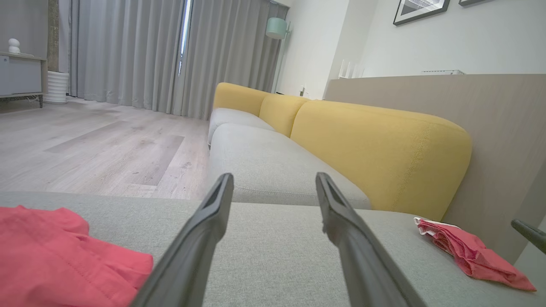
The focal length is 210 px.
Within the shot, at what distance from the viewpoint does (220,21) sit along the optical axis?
3050 mm

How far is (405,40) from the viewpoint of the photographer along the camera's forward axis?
1444 mm

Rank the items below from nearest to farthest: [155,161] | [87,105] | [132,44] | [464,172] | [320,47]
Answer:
1. [464,172]
2. [155,161]
3. [320,47]
4. [87,105]
5. [132,44]

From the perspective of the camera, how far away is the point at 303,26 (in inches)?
101.08

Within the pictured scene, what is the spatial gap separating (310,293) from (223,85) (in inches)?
107.82

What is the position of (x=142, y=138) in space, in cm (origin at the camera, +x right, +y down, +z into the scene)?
(-114.2, -21.1, 181.2)

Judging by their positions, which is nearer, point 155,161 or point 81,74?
point 155,161

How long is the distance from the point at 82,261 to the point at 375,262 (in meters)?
0.232

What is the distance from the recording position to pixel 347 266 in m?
0.072

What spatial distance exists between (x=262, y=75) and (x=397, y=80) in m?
2.638

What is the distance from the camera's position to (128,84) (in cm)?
297.8

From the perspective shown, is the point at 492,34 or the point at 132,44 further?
the point at 132,44

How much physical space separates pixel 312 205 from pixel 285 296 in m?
0.443

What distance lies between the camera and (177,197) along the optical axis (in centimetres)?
106.8

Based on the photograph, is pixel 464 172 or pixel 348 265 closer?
pixel 348 265

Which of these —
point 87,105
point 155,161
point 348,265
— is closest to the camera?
point 348,265

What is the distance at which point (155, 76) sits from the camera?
3.033 m

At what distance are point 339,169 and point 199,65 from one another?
9.827 ft

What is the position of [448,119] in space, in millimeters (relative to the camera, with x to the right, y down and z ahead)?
(762, -189, 878)

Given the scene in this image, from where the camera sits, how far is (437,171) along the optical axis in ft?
2.334

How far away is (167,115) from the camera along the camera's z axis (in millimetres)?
3056

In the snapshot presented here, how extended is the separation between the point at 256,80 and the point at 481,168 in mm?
3214

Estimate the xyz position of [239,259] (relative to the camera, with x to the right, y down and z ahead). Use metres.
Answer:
(-0.043, 0.126, 0.271)
